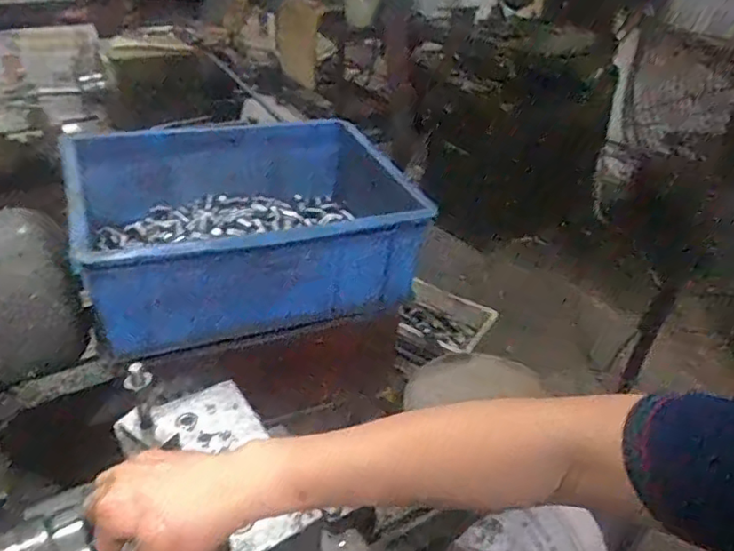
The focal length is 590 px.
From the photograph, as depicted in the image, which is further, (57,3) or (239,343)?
(57,3)

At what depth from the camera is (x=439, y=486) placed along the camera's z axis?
384 mm

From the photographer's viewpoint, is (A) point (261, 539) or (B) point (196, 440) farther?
(B) point (196, 440)

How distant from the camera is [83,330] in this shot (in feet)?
2.080

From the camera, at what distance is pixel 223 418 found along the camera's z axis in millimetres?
544

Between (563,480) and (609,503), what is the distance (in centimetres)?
3.0

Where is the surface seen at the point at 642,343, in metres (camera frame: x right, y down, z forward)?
(0.464, 0.114, 0.991)

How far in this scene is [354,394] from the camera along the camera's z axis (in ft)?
2.815

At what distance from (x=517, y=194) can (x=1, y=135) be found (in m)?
0.940

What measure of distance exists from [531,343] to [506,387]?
1.157 feet

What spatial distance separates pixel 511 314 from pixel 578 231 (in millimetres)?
196

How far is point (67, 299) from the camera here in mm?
618

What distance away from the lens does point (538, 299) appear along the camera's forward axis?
3.282ft

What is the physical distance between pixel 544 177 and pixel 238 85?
741mm

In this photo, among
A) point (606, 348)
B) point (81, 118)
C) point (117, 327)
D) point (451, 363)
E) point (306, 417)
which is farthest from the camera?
point (81, 118)

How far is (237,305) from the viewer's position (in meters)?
0.688

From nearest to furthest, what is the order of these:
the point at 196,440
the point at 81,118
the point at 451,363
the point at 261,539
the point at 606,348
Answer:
the point at 261,539
the point at 196,440
the point at 451,363
the point at 606,348
the point at 81,118

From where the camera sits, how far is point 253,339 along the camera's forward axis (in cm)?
72.7

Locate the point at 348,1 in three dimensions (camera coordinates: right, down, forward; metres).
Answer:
(-0.079, -1.187, 2.552)

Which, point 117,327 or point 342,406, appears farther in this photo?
point 342,406

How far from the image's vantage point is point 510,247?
95.1 cm

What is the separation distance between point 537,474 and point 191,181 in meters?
0.681

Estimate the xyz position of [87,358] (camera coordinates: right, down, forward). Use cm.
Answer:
(-30.6, 9.1, 64.5)
